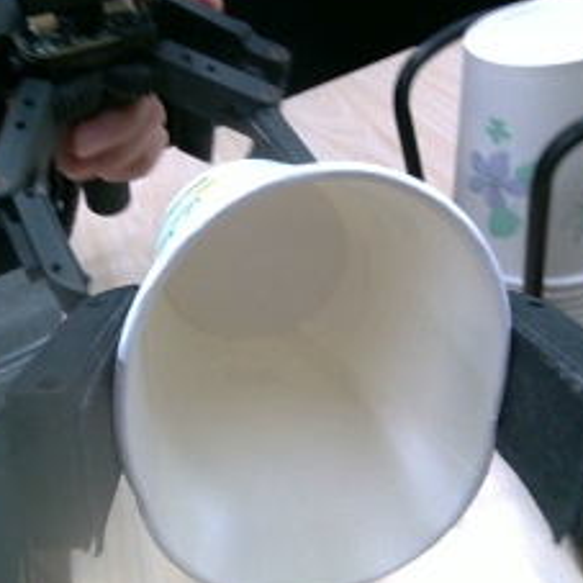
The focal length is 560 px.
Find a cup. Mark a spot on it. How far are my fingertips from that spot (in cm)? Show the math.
Where the fingertips would meet: at (305, 322), depth ≈ 11.2 cm
Cup: at (312, 350), depth ≈ 15.5 cm
Forward = object depth - fingertip depth = 15.5 - 11.2 = 4.3 cm
Right of the fingertips ≈ 0.5 cm
Down from the fingertips ≈ 1.0 cm
Distance = sqrt(forward^2 + right^2 + down^2) = sqrt(4.3^2 + 0.5^2 + 1.0^2) = 4.4 cm
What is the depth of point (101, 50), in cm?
19.5
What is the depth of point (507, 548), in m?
0.19
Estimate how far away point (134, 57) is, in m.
0.20
